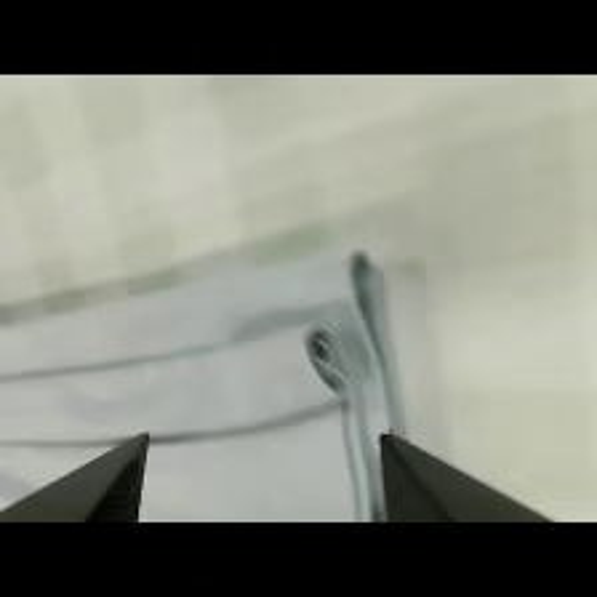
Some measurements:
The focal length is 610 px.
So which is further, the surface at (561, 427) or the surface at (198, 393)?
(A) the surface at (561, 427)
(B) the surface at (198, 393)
(B)
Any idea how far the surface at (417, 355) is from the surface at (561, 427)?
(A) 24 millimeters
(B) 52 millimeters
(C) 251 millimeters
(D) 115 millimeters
(B)
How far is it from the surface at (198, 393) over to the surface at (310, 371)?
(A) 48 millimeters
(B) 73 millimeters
(B)
